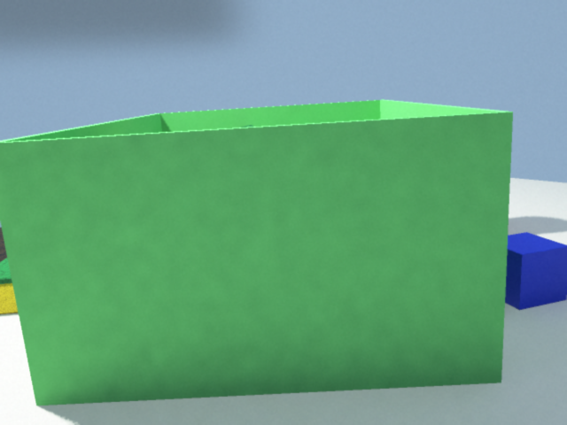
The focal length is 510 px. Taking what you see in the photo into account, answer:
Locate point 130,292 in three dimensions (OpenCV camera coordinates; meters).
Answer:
(-0.094, 0.049, 0.314)

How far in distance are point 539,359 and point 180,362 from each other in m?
0.241

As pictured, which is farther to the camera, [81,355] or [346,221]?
[81,355]

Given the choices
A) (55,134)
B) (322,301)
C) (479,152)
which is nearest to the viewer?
(479,152)

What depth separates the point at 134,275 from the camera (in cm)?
31.1

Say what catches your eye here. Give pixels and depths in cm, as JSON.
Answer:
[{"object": "block", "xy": [535, 271], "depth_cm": 42.2}]

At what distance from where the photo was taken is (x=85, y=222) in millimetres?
303

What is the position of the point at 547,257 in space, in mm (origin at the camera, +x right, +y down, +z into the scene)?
(218, 37, 422)

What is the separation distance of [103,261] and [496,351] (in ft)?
0.819

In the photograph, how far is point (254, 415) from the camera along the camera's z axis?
0.308 meters

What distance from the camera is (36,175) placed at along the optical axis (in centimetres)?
29.7

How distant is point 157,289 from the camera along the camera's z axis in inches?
12.32

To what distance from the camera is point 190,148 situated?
0.293 metres

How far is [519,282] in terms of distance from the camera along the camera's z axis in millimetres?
421

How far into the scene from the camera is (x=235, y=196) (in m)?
0.299

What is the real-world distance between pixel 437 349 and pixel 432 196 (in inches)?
3.88

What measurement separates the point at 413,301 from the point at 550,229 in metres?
0.417
